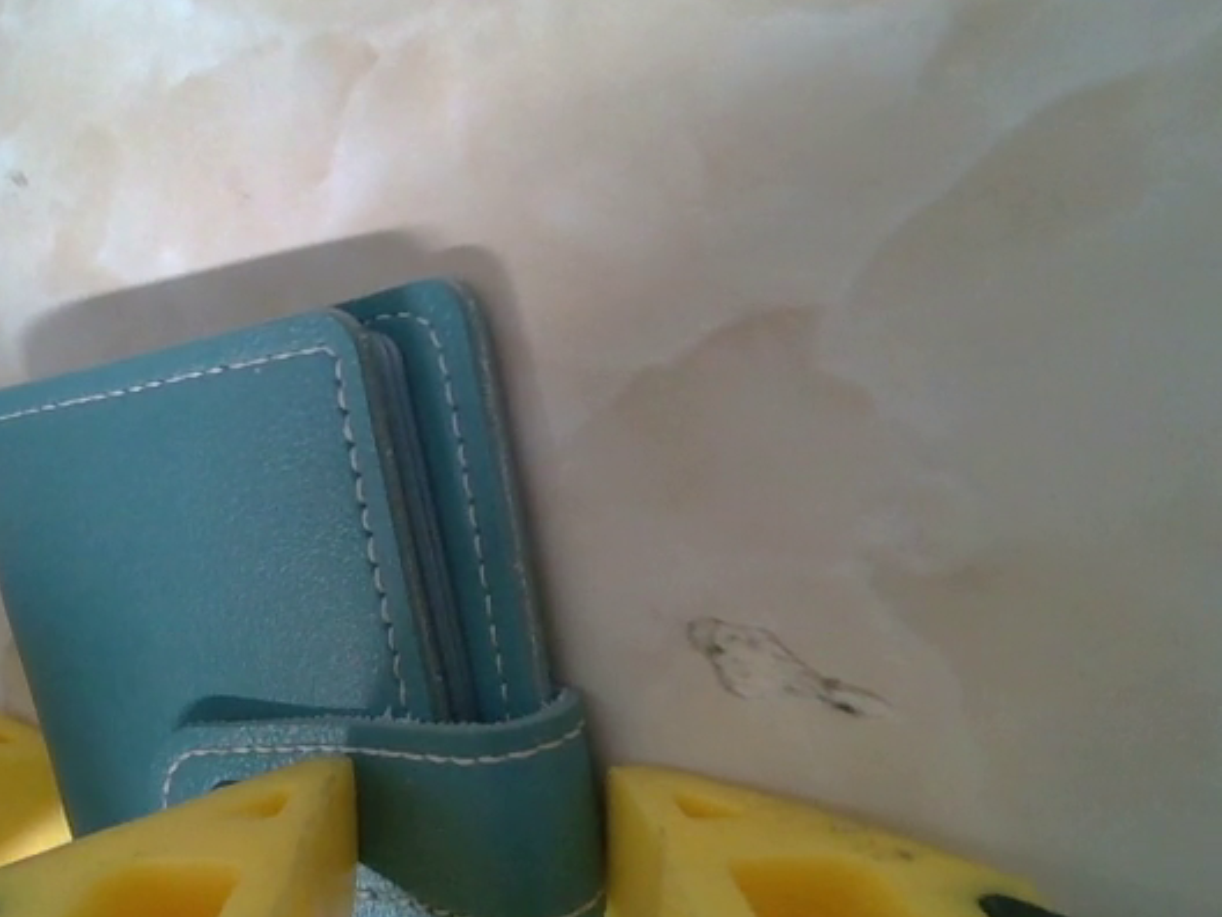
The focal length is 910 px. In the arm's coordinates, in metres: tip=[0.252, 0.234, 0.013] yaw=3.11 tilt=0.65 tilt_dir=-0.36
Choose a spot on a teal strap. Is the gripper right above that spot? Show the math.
Teal strap: pixel (477, 816)
Going straight down, the gripper lands at: (487, 801)
Gap right in the image ≈ 0.005 m
Gap up in the image ≈ 0.005 m
Image right, in the arm's axes = (cos(yaw), sin(yaw)) = (cos(3.11), sin(3.11)) = (-1.000, 0.032)
Image up, in the arm's axes = (-sin(yaw), cos(yaw)) = (-0.032, -1.000)
Move = gap right × image right + gap up × image up = 0.005 × (-1.000, 0.032) + 0.005 × (-0.032, -1.000) = (-0.005, -0.005) m
Target = tip + move = (0.252, 0.234) + (-0.005, -0.005) = (0.247, 0.229) m
Distance to move = √((-0.005)² + (-0.005)²) = 0.007 m
Lined up (within 0.02 m)? 0.007 < 0.02, so yes
